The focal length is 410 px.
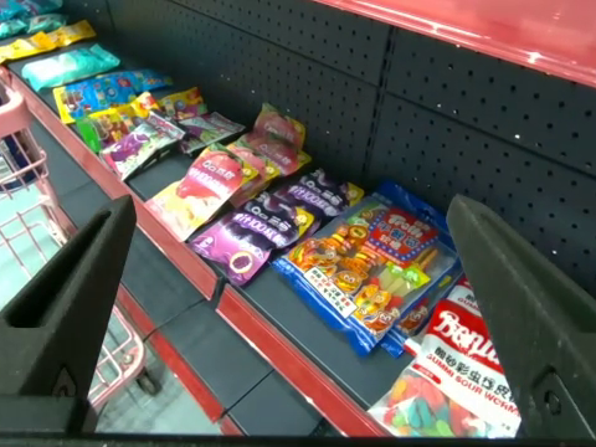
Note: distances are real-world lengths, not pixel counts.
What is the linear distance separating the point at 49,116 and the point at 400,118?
72.0cm

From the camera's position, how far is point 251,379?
33.90 inches

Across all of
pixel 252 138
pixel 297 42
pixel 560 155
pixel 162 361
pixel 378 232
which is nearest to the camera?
pixel 560 155

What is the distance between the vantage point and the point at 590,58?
136mm

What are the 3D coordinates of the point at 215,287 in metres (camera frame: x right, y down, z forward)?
(-0.114, 0.089, 0.556)

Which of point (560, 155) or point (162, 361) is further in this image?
point (162, 361)

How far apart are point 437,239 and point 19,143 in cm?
55.3

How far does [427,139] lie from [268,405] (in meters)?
0.594

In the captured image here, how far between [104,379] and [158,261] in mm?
307

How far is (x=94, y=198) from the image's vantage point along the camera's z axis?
1.158 m

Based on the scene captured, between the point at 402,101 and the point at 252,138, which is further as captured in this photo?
the point at 252,138

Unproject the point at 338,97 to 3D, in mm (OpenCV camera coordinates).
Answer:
(61, -194, 642)

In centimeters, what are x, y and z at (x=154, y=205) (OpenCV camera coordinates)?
(-23.0, -2.8, 63.8)

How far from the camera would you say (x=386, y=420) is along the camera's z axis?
0.429 metres

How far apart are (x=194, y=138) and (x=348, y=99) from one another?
29.9 cm

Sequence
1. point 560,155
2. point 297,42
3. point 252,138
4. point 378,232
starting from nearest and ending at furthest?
point 560,155 < point 378,232 < point 297,42 < point 252,138

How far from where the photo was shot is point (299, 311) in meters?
0.516

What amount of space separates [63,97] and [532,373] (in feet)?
3.069

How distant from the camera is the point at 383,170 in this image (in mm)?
655

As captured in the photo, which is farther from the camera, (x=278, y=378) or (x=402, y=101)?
(x=278, y=378)

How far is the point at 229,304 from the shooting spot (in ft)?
1.772

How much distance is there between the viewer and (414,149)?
0.597 meters

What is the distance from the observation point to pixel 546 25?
0.141m
